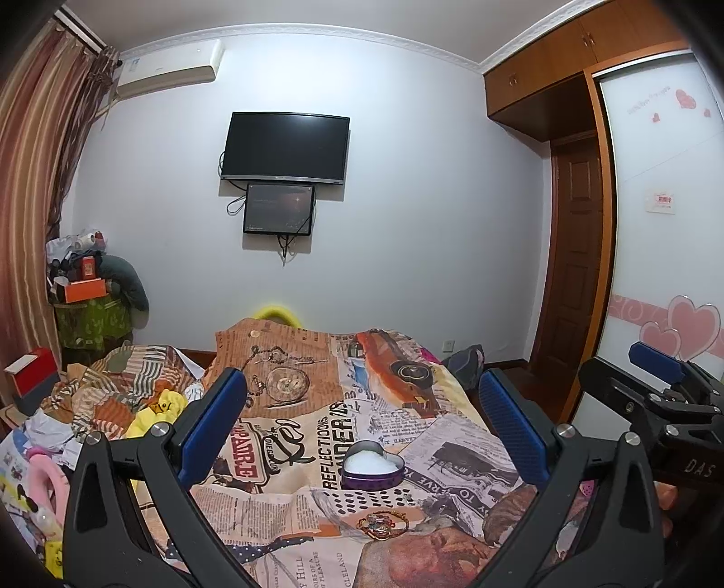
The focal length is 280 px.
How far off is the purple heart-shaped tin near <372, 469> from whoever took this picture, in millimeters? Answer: around 370 mm
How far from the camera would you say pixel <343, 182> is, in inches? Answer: around 59.7 in
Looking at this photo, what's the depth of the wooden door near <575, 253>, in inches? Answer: around 64.1 in
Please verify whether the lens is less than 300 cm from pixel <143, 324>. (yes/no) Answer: yes
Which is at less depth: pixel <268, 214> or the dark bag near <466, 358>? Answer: pixel <268, 214>
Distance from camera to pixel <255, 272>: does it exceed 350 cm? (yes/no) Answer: no
